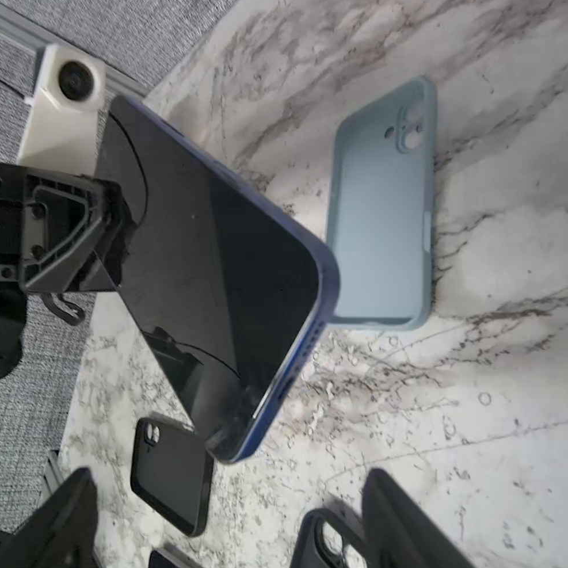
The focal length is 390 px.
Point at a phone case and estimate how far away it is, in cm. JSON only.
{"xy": [381, 184], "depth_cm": 26.0}
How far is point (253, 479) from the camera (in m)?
0.292
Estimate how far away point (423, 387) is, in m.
0.205
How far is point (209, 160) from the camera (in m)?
0.119
